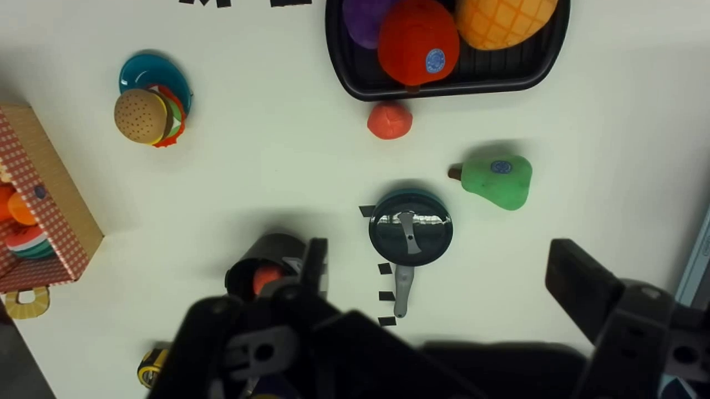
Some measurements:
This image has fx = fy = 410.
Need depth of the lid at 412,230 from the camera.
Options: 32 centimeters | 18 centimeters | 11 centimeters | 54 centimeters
54 centimeters
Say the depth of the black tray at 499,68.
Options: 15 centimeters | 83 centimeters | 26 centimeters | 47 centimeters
47 centimeters
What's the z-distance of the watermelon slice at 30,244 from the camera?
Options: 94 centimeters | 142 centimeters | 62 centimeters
62 centimeters
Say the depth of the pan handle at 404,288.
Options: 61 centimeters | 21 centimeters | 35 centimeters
61 centimeters
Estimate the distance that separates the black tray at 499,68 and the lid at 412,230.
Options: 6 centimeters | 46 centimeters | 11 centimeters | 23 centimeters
23 centimeters
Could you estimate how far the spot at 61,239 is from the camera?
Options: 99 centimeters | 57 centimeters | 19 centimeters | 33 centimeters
57 centimeters
